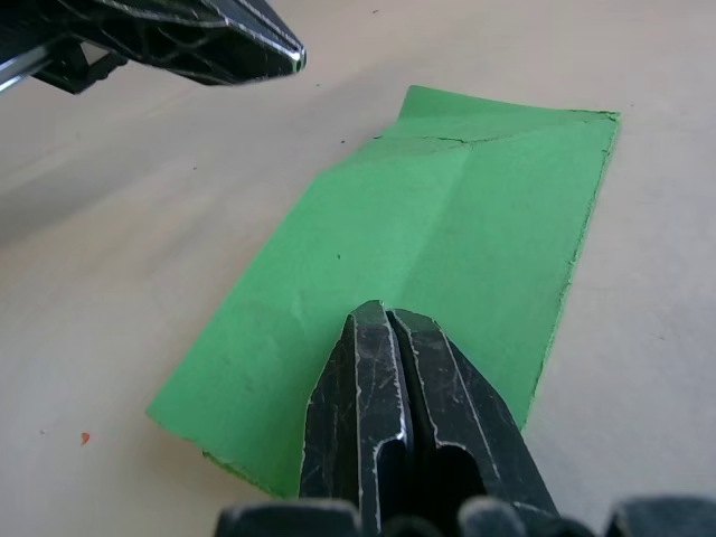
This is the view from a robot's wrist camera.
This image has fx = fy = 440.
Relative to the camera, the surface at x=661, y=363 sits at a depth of 9 cm.
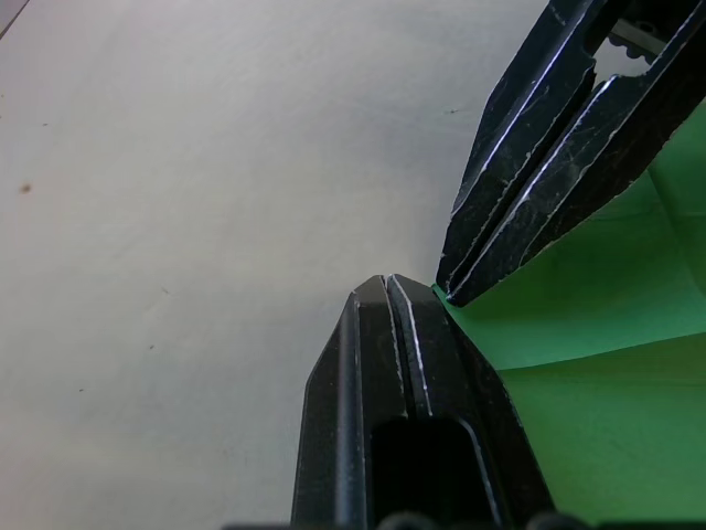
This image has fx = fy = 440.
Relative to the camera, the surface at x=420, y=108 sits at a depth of 13 cm.
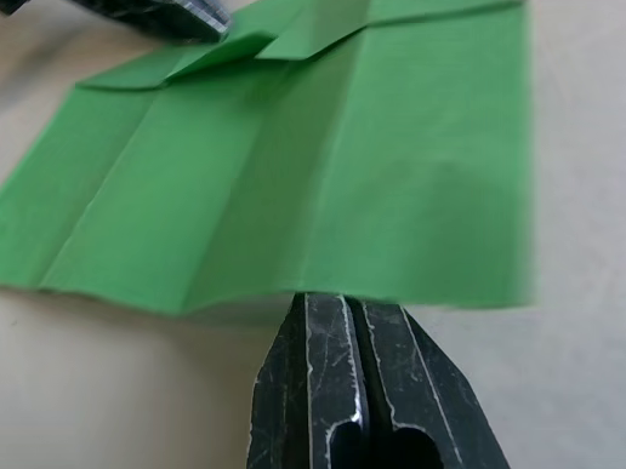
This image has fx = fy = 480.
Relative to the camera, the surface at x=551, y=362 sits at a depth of 9 cm.
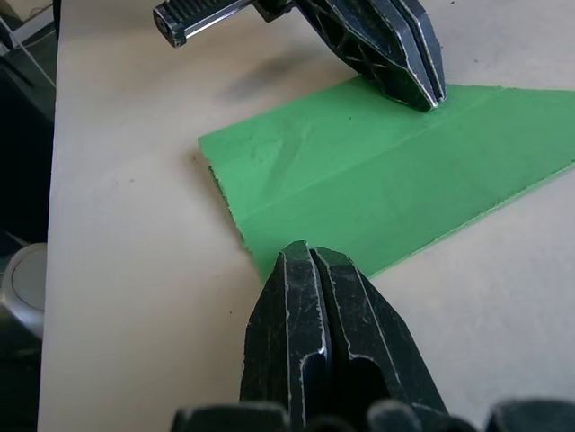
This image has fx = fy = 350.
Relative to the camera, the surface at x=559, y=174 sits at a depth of 10 cm.
